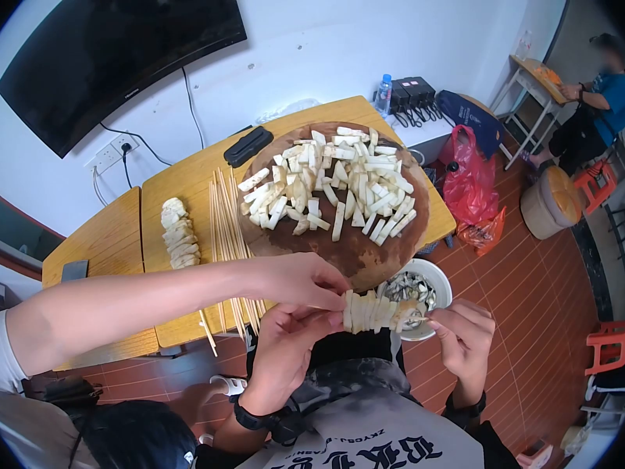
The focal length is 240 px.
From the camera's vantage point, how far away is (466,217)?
1.047m

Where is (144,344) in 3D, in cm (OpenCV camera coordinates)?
(-32.9, 21.7, 35.0)

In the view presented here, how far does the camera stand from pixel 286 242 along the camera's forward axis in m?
0.355

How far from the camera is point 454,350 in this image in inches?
9.07

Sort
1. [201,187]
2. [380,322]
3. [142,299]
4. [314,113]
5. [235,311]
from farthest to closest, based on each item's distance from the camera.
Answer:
[314,113], [201,187], [235,311], [380,322], [142,299]

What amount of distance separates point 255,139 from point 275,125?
71 mm

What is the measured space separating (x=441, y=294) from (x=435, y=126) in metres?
0.781

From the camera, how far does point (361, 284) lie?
1.080 ft

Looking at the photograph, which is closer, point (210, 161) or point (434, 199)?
point (434, 199)

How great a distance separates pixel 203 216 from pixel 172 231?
0.229 feet

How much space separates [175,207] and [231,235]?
13.1 centimetres

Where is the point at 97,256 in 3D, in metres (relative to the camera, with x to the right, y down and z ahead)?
(-0.536, 0.055, 0.418)

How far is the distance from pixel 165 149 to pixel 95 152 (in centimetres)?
29.1

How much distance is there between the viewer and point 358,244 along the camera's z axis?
1.136ft

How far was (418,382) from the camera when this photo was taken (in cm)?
86.9

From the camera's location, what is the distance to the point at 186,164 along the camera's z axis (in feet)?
1.592

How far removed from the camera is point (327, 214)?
36.8cm

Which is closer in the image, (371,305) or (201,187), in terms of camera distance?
(371,305)

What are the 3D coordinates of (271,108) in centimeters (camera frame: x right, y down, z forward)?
(-15.5, -47.9, 82.2)

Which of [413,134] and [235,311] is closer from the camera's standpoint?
[235,311]

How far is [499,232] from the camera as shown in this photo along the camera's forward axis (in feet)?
3.439

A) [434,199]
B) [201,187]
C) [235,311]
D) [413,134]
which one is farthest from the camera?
[413,134]

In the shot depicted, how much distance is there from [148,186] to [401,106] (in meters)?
1.023
